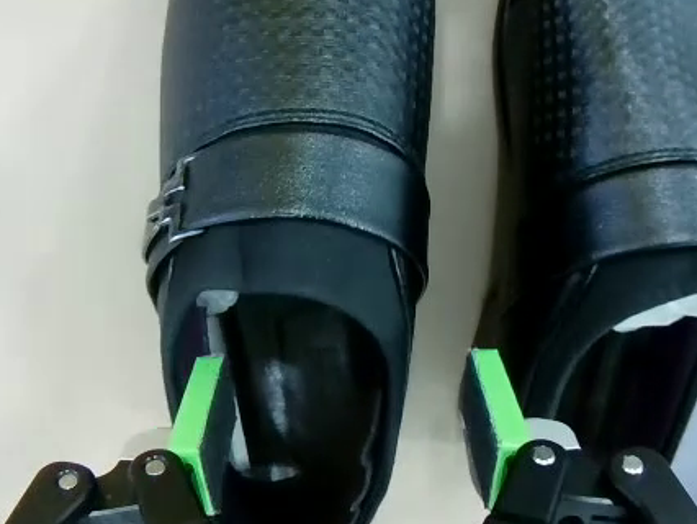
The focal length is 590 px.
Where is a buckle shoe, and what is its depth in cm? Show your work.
Position in the image: (292, 51)
Opposite edges: (161, 183), (427, 191)
Apparent size = sqrt((427 - 161)**2 + (191 - 183)**2) = 266 px
Actual size ~ 6.9 cm
Distance = focal length * actual size / apparent size = 590 * 6.9 / 266 = 15.3 cm
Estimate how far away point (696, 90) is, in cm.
15.2
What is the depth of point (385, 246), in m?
0.133
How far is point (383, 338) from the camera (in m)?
0.133
